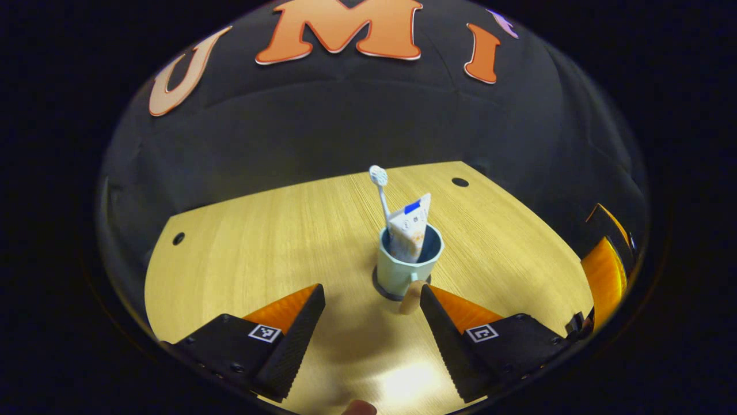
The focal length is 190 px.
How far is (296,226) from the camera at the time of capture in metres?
0.296

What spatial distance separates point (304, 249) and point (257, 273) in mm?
84

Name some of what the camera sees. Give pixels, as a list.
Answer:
- toothbrush (380, 193)
- dark coaster (384, 293)
- cup (407, 260)

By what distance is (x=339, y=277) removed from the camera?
0.224 meters

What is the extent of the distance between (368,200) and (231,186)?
32.6 cm

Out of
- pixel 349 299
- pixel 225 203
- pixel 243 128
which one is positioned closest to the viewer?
pixel 349 299

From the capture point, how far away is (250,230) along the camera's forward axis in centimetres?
28.5

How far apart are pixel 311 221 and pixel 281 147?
186 mm

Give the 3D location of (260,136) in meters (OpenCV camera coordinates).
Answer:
(-0.214, -0.171, 0.289)

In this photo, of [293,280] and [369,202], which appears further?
[369,202]

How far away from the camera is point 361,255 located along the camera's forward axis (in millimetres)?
253

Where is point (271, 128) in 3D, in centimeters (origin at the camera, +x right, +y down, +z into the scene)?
(-19.0, -18.5, 28.8)

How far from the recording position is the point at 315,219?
0.310 meters

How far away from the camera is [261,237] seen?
272 mm

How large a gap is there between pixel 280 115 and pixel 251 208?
0.731 feet

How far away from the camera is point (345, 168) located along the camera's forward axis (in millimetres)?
415

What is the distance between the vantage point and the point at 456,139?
427 mm

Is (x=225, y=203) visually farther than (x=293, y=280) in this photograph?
Yes
